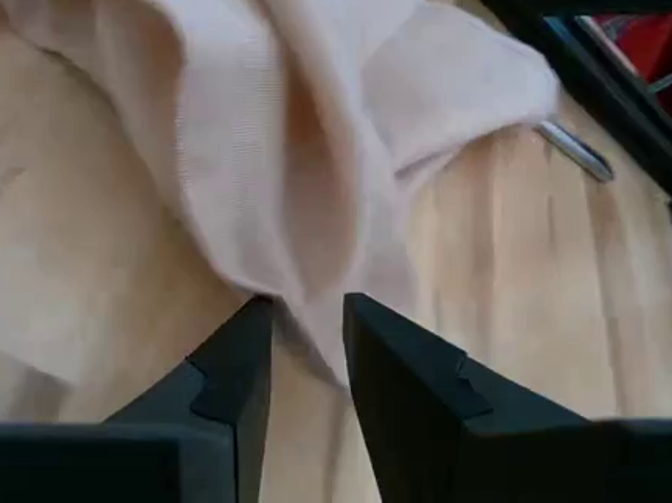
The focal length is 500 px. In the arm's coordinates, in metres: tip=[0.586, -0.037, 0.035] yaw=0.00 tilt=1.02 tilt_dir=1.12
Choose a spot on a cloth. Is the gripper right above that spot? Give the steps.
Cloth: pixel (304, 84)
Where the gripper would land: (243, 345)
Error right in the picture ~ -0.004 m
Error up in the picture ~ 0.061 m
Picture right, in the arm's axes = (cos(yaw), sin(yaw)) = (cos(0.00), sin(0.00)) = (1.000, 0.000)
Picture up, in the arm's axes = (-sin(yaw), cos(yaw)) = (0.000, 1.000)
Move = error right * picture right + error up * picture up = -0.004 * (1.000, 0.000) + 0.061 * (0.000, 1.000) = (-0.004, 0.061) m
Goal = tip + move = (0.586, -0.037) + (-0.004, 0.061) = (0.582, 0.024) m
Distance to move = sqrt((-0.004)**2 + 0.061**2) = 0.061 m
Lined up (within 0.02 m)? 0.061 >= 0.02, so no
